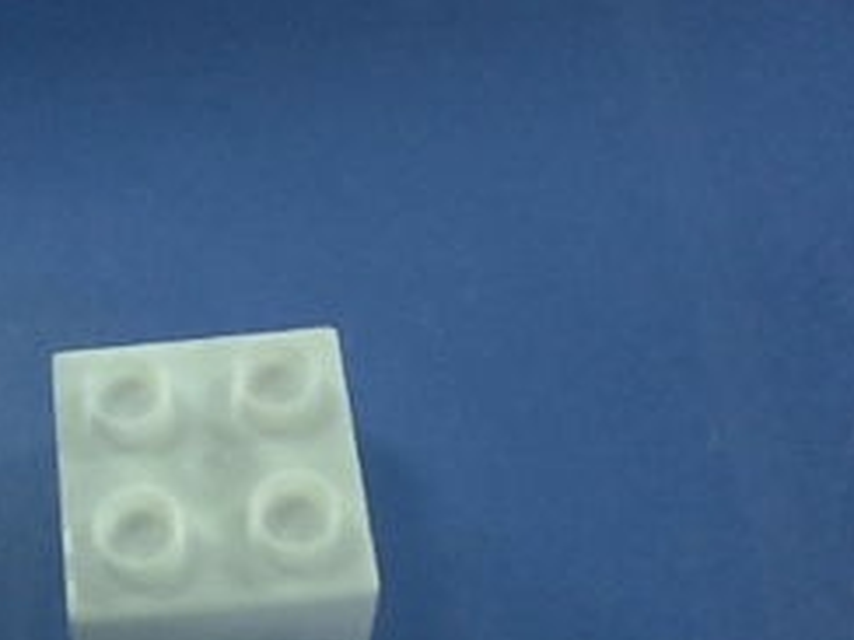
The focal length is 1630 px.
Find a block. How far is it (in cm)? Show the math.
Position in the image: (208, 452)
Opposite edges: (65, 518), (362, 491)
Apparent size = sqrt((362 - 65)**2 + (518 - 491)**2) = 298 px
Real size ~ 3.1 cm
Depth = focal length * real size / apparent size = 1630 * 3.1 / 298 = 17.0 cm
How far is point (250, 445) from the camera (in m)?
0.17
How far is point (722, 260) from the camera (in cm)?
21.0
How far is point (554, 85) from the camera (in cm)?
22.5
